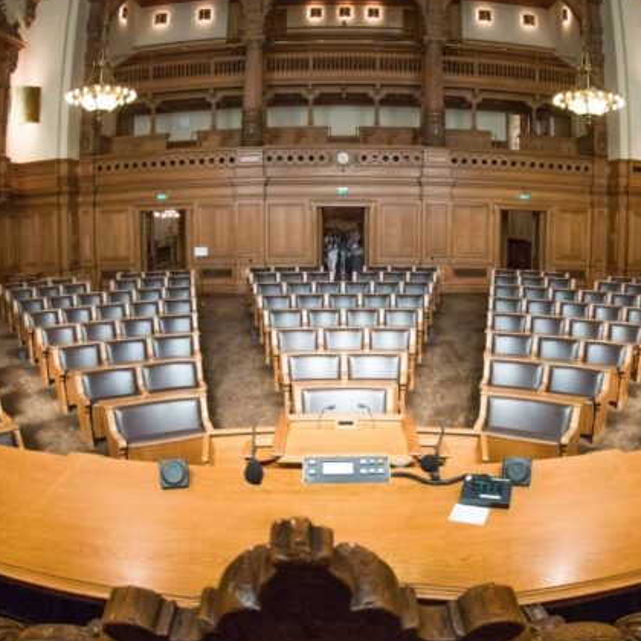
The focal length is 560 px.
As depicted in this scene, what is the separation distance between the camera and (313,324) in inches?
283

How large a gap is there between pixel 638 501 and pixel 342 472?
109cm

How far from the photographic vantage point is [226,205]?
1249cm

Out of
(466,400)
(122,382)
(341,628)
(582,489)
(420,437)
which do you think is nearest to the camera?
(341,628)

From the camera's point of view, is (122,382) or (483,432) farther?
(122,382)

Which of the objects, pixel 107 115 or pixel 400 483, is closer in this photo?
pixel 400 483

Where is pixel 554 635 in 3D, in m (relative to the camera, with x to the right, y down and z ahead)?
(0.43, 0.57, 1.02)

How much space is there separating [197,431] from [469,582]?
10.0ft

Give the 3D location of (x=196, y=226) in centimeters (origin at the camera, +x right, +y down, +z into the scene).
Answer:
(-274, -209, 1259)

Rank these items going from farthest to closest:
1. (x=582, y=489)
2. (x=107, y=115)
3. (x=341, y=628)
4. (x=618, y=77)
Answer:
1. (x=107, y=115)
2. (x=618, y=77)
3. (x=582, y=489)
4. (x=341, y=628)

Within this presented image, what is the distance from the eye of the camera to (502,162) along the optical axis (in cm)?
1232

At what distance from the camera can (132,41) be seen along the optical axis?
1638 centimetres

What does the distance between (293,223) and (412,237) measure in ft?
8.75

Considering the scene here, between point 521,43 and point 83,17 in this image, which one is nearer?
point 83,17

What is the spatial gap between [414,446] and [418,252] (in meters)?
9.80

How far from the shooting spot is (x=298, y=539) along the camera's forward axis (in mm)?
884

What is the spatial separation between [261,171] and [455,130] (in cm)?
557

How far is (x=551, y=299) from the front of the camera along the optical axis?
8.15 m

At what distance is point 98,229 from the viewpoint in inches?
523

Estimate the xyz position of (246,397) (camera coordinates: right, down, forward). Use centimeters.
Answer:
(-83, 87, 648)

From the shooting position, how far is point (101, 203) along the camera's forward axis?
1320 cm

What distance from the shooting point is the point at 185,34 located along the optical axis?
1624 cm

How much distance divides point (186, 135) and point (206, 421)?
14.4m
